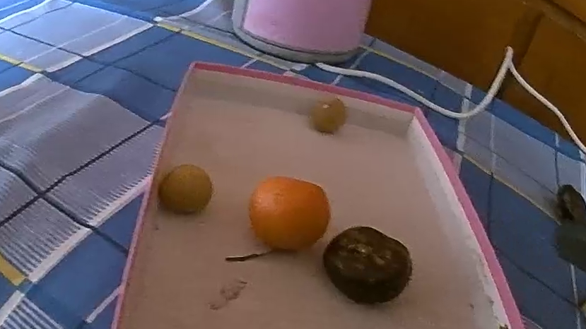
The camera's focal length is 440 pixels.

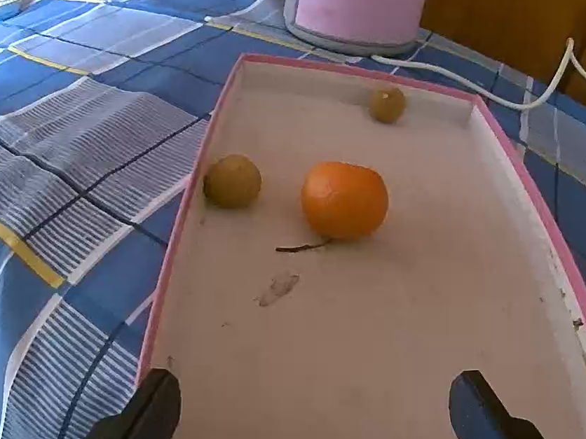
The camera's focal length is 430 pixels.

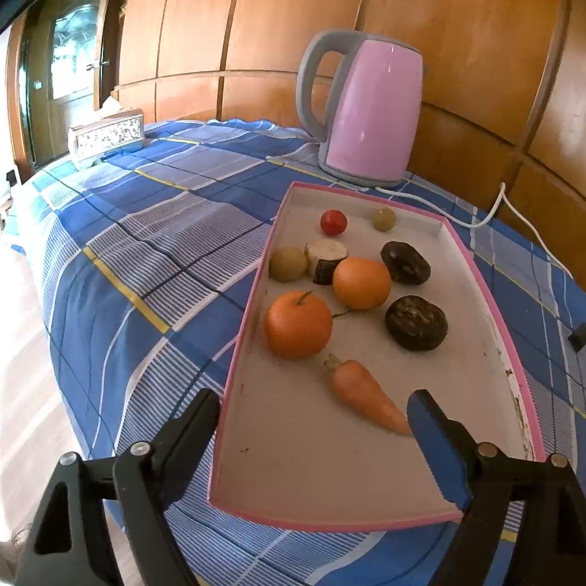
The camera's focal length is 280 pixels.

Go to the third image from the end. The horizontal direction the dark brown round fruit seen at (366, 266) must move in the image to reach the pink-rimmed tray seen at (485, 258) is right.
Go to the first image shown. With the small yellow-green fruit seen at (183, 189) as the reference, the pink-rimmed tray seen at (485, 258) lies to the right in the picture.
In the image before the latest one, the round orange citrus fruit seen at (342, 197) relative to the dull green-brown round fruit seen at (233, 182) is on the right.
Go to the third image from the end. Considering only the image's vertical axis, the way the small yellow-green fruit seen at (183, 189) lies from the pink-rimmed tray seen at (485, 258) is up.
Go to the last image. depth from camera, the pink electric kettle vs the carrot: farther
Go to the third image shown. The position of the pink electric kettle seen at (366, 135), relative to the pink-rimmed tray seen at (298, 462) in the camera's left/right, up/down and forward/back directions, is 8.3 centimeters to the right, 33.0 centimeters up and 20.2 centimeters forward.
